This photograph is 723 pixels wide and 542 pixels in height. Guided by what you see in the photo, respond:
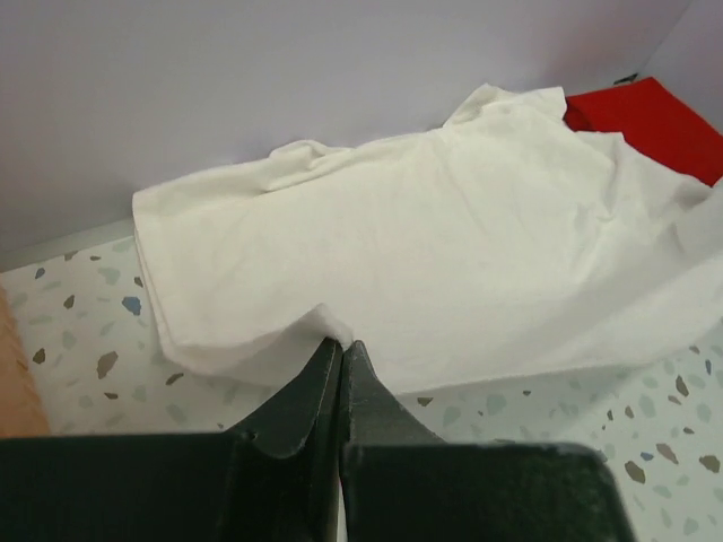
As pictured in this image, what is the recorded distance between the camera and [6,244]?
1.233 ft

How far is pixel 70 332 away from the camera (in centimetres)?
34.9

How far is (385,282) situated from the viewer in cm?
42.4

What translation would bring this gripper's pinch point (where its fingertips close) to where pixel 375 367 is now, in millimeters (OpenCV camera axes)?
(14, 55, 229)

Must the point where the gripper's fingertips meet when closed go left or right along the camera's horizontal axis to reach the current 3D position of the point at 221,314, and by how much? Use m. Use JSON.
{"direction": "left", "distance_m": 0.119}

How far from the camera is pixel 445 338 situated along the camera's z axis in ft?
1.324

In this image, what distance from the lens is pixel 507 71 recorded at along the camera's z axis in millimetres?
563

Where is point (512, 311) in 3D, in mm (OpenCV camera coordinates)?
(141, 36, 433)

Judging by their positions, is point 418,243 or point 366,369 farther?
point 418,243

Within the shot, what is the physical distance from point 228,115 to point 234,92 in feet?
0.079

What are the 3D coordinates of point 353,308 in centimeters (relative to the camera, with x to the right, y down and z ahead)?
(-1.4, 3.1, 40.4)

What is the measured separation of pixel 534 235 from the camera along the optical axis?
0.494 m

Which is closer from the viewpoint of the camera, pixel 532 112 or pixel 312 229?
pixel 312 229

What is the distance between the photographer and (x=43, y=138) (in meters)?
0.333

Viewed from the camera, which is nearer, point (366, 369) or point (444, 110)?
point (366, 369)

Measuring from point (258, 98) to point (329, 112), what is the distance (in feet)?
0.273

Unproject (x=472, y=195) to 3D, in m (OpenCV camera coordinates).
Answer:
(0.121, -0.091, 0.511)

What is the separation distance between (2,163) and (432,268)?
1.209ft

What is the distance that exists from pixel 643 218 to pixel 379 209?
1.108ft

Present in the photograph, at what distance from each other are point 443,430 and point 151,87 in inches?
14.18

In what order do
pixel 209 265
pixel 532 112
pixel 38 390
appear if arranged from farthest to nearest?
pixel 532 112 > pixel 209 265 > pixel 38 390

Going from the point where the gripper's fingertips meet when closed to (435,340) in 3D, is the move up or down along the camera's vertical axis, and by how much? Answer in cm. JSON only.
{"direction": "down", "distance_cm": 3.5}

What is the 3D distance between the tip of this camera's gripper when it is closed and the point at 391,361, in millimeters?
241

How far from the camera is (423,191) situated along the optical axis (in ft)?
1.642

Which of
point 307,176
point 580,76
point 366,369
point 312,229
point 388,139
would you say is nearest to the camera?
point 366,369

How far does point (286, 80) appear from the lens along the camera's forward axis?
0.403m

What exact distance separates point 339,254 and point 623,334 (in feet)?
0.972
